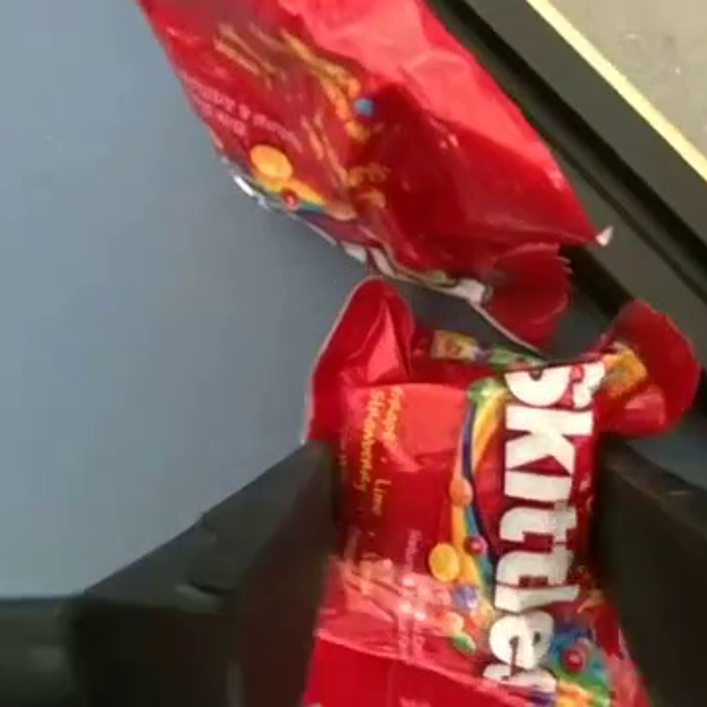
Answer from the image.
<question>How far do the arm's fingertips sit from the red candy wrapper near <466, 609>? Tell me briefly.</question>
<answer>The fingertips are 2.6 cm from the red candy wrapper near <466, 609>.</answer>
